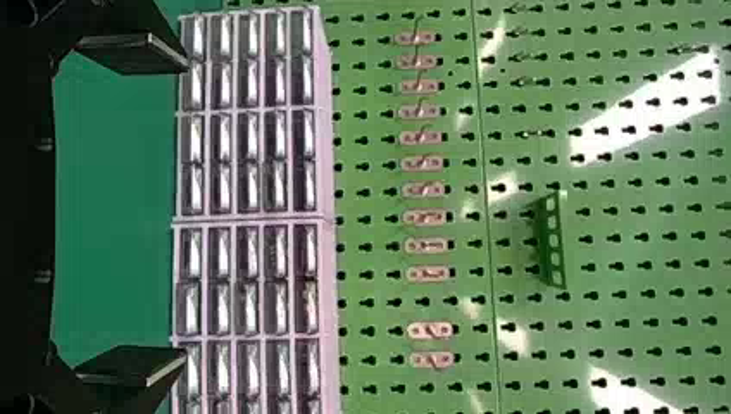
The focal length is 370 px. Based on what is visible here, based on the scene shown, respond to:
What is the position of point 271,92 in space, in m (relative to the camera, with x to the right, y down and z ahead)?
(-0.145, -0.179, 0.562)

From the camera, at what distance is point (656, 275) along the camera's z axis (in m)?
0.65

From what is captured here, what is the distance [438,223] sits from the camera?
675 mm

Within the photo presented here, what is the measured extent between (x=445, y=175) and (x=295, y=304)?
1.164ft

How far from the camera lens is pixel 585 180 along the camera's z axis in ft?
2.22

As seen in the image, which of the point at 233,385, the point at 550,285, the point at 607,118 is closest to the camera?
the point at 233,385

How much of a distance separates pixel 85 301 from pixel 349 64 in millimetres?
566

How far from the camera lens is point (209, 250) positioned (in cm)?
53.5

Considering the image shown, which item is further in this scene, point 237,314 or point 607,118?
point 607,118

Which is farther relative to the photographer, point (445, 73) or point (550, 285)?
point (445, 73)

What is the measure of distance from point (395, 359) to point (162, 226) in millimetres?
448

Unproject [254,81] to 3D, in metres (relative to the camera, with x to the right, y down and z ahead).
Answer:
(-0.169, -0.193, 0.556)

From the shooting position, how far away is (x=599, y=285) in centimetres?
65.3

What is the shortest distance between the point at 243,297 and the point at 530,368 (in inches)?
19.52

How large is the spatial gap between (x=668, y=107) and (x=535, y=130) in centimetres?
25.0

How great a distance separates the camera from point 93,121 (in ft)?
1.32

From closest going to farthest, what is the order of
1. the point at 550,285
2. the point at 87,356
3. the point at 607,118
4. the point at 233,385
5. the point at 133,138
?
the point at 87,356
the point at 133,138
the point at 233,385
the point at 550,285
the point at 607,118

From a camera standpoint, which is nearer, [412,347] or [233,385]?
[233,385]

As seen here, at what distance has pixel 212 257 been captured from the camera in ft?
1.76

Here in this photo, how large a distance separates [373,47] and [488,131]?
275 mm

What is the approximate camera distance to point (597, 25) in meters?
0.71

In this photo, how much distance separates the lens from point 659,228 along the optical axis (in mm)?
660

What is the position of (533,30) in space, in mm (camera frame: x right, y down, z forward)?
(320, -347, 710)
